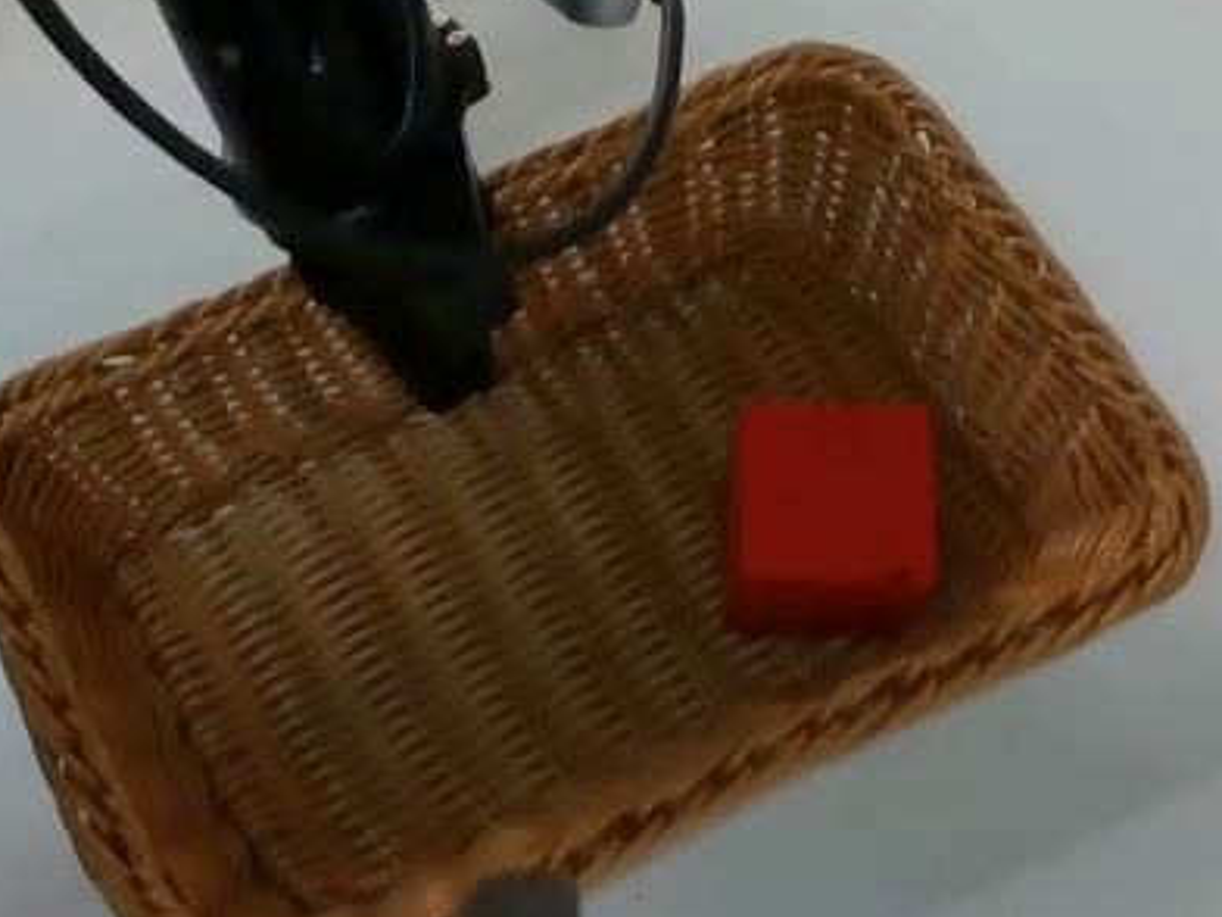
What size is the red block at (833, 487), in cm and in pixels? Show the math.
Physical size: about 6.3 cm
Edges: (833, 403), (833, 634)
Size in the image = 634 - 403 = 231 px
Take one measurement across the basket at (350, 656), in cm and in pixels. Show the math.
Physical size: about 30.1 cm
Edges: (45, 771), (1047, 250)
Size in the image = sqrt((1047 - 45)^2 + (771 - 250)^2) = 1129 px
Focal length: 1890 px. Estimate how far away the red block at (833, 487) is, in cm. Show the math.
Distance from the camera = focal length * physical size / size in the image = 1890 * 6.3 / 231 = 51.5 cm
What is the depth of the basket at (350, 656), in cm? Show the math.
Distance from the camera = focal length * physical size / size in the image = 1890 * 30.1 / 1129 = 50.4 cm
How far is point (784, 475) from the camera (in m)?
0.496
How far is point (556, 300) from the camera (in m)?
0.572
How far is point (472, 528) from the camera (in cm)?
55.2
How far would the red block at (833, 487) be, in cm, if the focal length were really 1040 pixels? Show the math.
Distance from the camera = focal length * physical size / size in the image = 1040 * 6.3 / 231 = 28.4 cm
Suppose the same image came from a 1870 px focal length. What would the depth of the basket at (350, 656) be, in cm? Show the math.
Distance from the camera = focal length * physical size / size in the image = 1870 * 30.1 / 1129 = 49.9 cm
